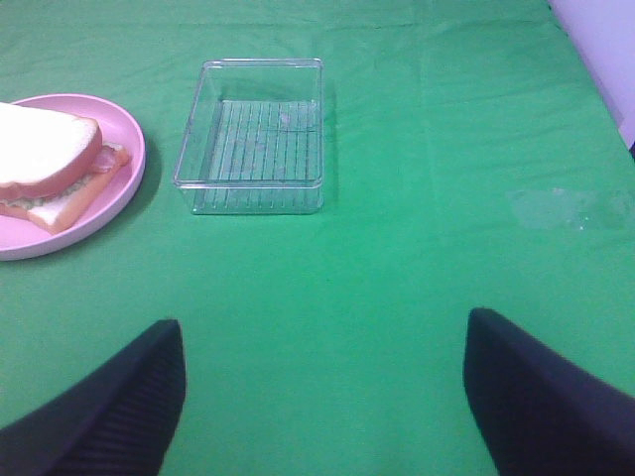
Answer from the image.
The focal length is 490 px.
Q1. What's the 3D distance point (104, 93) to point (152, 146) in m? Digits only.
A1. 0.114

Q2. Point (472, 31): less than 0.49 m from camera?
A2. no

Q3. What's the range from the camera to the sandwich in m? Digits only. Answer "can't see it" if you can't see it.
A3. 0.427

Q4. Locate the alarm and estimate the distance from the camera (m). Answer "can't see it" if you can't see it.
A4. can't see it

